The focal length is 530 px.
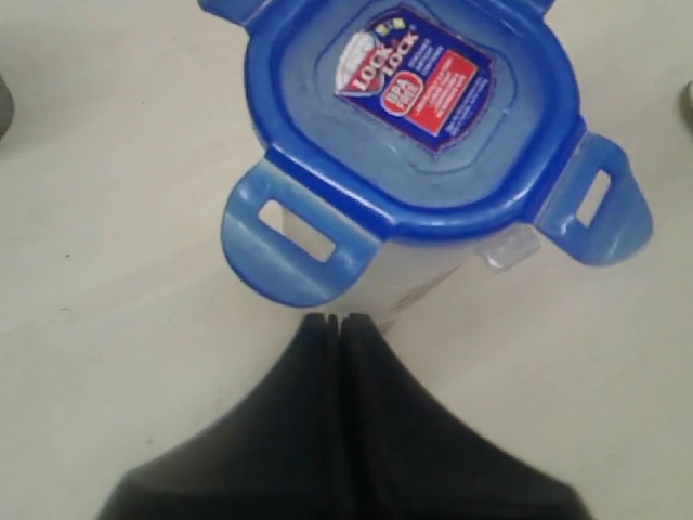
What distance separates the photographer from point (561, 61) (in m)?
0.146

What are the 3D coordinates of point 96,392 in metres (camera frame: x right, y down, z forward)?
(-0.121, 0.077, 0.264)

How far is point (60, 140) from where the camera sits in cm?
31.5

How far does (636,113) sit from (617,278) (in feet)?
0.415

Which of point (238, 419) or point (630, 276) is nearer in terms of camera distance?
point (238, 419)

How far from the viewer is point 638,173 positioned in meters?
0.350

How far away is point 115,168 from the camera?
312mm

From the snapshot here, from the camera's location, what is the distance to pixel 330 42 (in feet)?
0.449

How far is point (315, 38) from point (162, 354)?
0.644 feet

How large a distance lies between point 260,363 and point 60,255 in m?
0.123

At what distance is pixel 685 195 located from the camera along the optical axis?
13.66 inches

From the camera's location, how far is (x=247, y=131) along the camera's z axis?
331 mm

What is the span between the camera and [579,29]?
394mm

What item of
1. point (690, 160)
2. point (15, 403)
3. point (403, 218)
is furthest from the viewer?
point (690, 160)

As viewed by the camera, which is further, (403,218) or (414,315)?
(414,315)

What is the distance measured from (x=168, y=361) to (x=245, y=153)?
0.129 meters

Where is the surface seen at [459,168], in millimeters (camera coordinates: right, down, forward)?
(28, -17, 131)

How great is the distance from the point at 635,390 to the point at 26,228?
1.123 feet

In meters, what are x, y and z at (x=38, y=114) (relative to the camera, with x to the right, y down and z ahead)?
(-0.182, -0.072, 0.320)

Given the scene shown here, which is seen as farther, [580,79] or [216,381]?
[580,79]

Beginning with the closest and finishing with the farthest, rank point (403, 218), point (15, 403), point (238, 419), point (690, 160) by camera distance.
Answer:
point (238, 419)
point (403, 218)
point (15, 403)
point (690, 160)

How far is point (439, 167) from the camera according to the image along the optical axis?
13.0cm

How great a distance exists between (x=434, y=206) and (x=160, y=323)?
0.200m
